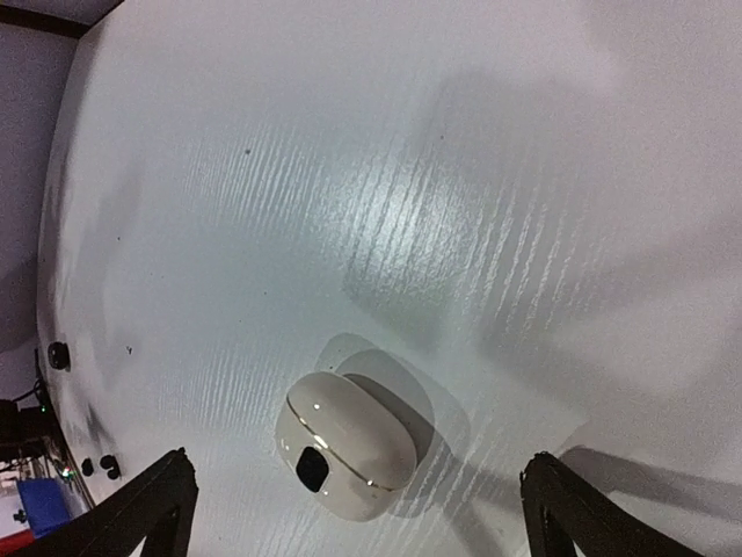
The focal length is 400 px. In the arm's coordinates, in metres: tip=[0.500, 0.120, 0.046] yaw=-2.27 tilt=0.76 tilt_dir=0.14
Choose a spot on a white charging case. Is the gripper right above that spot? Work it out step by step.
White charging case: at (351, 455)
Going straight down, the gripper lands at: (414, 447)
Gap right in the image ≈ -0.016 m
Gap up in the image ≈ -0.003 m
Image right, in the arm's axes = (cos(yaw), sin(yaw)) = (cos(-2.27), sin(-2.27)) = (-0.644, -0.765)
Image up, in the arm's axes = (-sin(yaw), cos(yaw)) = (0.765, -0.644)
Move = gap right · image right + gap up · image up = -0.016 · (-0.644, -0.765) + (-0.003) · (0.765, -0.644) = (0.008, 0.014) m
New position = tip + move = (0.500, 0.120) + (0.008, 0.014) = (0.508, 0.134) m
Length of the move = √(0.008² + 0.014²) = 0.016 m
Lined up (within 0.02 m)? 0.016 < 0.02, so yes
